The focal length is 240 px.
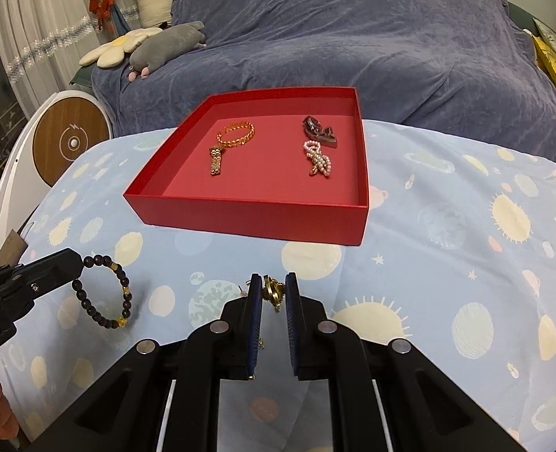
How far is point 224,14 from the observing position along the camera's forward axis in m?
0.947

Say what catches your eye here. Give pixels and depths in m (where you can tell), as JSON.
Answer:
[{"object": "dark bead bracelet", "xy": [105, 293]}, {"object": "red open box", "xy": [249, 221], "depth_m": 0.205}]

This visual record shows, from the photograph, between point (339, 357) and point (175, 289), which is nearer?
point (339, 357)

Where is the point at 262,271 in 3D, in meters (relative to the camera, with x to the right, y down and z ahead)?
(-0.013, 0.039, 0.201)

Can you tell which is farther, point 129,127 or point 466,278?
point 129,127

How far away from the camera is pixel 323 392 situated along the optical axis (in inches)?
5.32

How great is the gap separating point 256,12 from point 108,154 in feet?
3.422

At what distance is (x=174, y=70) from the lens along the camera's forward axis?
792 mm

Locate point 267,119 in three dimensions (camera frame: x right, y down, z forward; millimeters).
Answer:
(-16, -171, 362)

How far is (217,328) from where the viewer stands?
0.078 meters

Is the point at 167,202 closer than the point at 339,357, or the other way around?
the point at 339,357

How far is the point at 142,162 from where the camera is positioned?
1.153 ft

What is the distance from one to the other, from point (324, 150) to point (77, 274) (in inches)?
11.37

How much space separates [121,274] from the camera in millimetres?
152

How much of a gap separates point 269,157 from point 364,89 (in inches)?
21.63

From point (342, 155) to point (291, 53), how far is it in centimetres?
62.4

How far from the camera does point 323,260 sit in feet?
0.653

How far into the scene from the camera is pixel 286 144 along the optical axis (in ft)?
1.021
